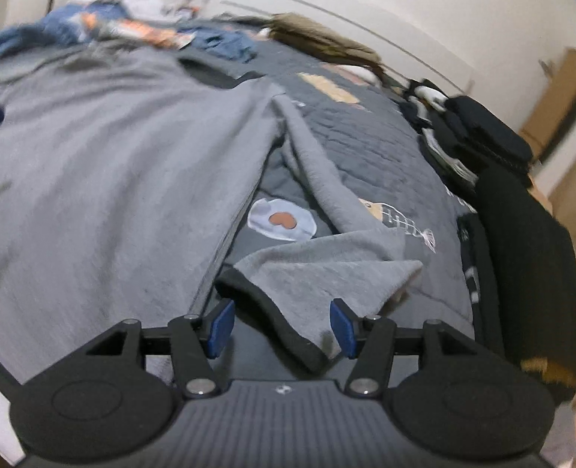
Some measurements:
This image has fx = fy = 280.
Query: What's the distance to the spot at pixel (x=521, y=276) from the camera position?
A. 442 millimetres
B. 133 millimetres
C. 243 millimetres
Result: C
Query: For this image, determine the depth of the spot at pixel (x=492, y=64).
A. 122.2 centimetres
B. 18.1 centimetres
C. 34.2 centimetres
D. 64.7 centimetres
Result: A
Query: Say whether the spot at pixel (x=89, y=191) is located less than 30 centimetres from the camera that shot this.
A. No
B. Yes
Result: B
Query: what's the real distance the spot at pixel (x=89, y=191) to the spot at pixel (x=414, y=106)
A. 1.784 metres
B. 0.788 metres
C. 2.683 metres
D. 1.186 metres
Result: D
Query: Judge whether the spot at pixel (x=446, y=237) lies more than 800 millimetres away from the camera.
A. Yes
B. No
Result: B
